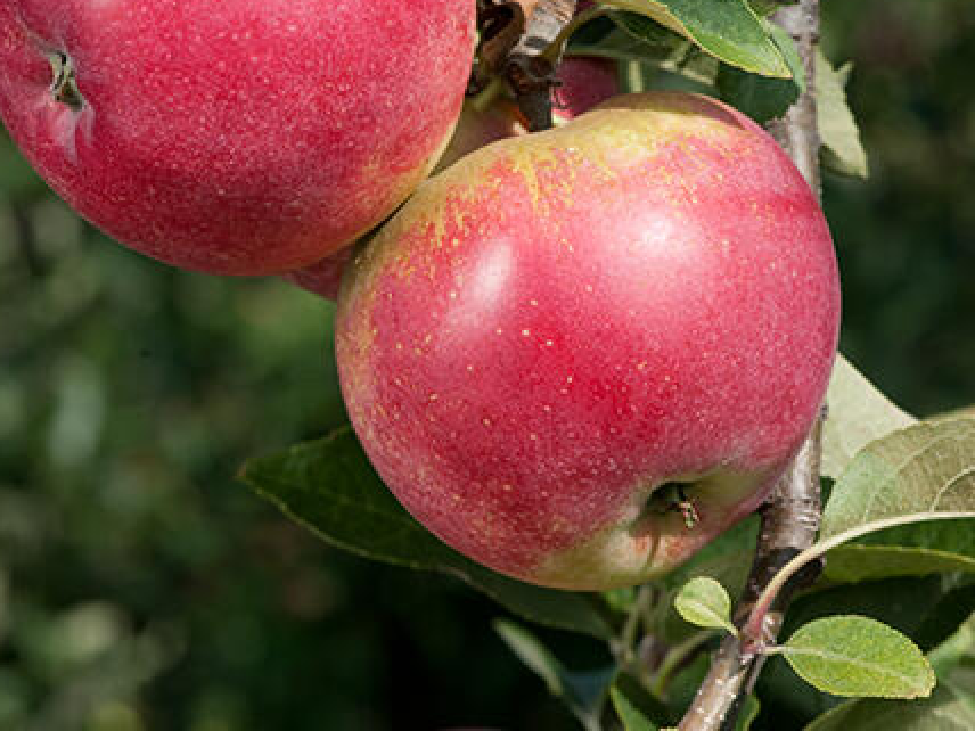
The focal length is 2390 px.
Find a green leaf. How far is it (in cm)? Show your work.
Pixel: (390, 529)
Opposite edges: (254, 461), (604, 634)
Size in pixels = √((604 − 254)² + (634 − 461)²) = 390 px
Physical size ≈ 7.1 cm
Depth = focal length × physical size ÷ size in pixels = 2390 × 7.1 ÷ 390 = 43.5 cm
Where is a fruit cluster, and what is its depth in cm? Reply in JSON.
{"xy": [324, 128], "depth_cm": 33.3}
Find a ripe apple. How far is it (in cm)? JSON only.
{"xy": [226, 10], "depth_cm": 32.6}
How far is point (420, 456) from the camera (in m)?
0.350
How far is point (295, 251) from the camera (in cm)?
35.0
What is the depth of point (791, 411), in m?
0.348
